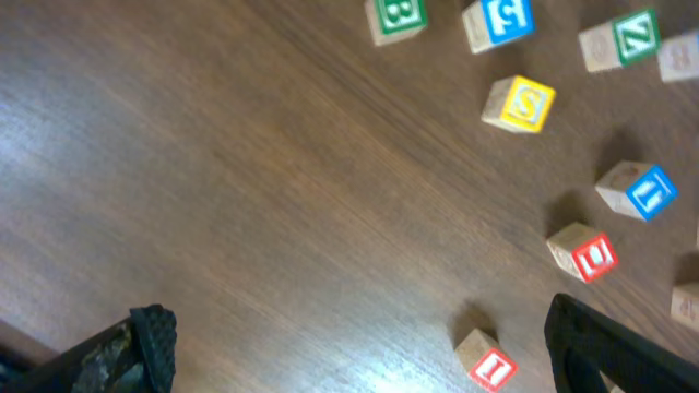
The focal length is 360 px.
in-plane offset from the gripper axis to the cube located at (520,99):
Right: 0.116 meters and up: 0.026 meters
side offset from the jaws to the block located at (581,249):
Right: 0.173 meters
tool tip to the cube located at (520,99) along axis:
0.173 meters
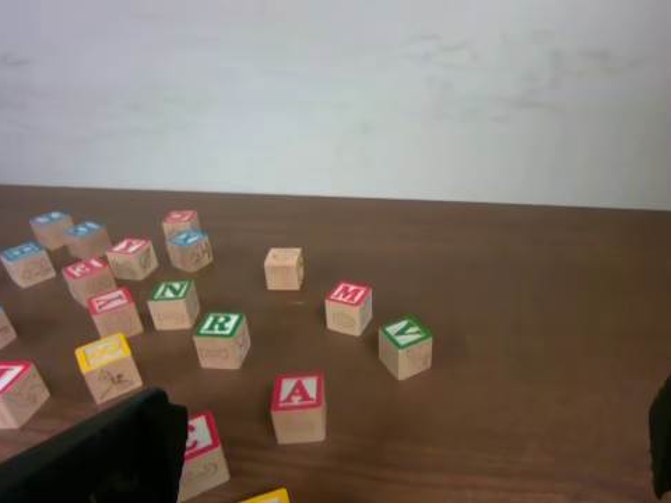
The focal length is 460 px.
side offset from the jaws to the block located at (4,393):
Left: 0.245 meters
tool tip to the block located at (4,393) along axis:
0.145 meters
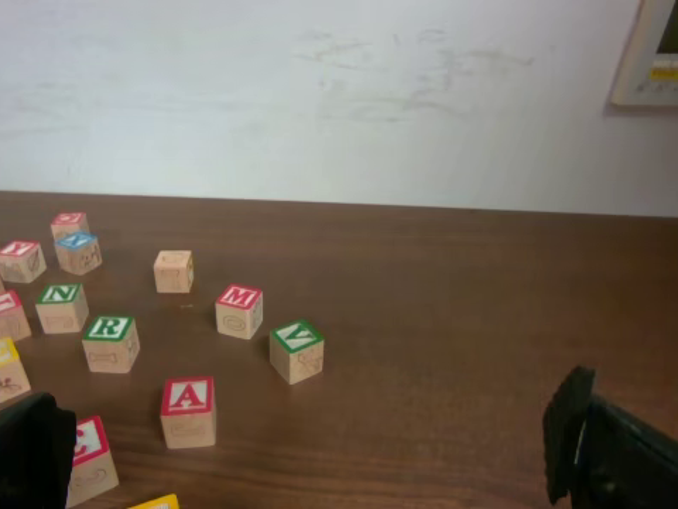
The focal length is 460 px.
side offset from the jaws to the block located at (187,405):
Left: 0.061 meters
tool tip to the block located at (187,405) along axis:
0.142 meters
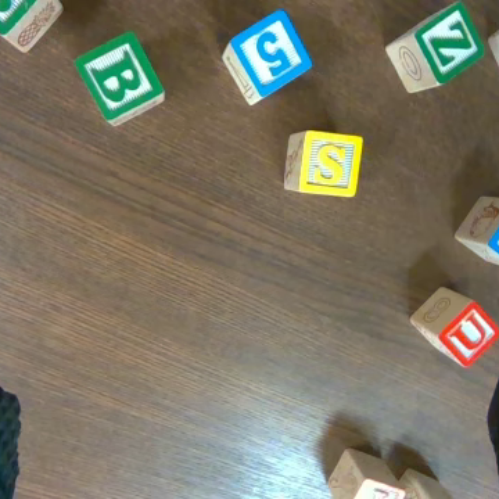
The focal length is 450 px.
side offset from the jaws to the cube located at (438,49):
Right: 0.099 meters
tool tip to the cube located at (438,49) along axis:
0.173 meters
